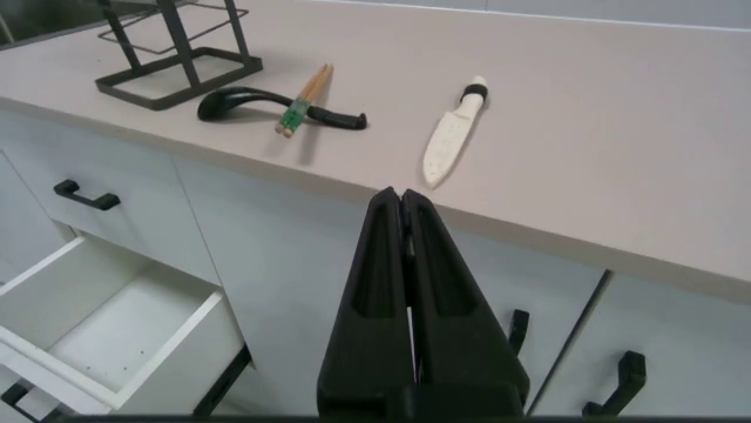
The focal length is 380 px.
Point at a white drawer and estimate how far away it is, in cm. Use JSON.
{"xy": [106, 323], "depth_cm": 67.7}
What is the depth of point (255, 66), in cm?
47.5
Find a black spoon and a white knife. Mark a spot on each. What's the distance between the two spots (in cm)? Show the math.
Black spoon: at (216, 106), depth ≈ 35.6 cm
White knife: at (453, 133), depth ≈ 32.7 cm
Difference across the image ≈ 21.7 cm
Depth difference = 35.6 − 32.7 = 2.9 cm
Straight-line distance = √(difference across the image² + depth difference²) = √(21.7² + 2.9²) = 21.9 cm
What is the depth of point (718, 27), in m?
0.61
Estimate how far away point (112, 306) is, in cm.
70.3
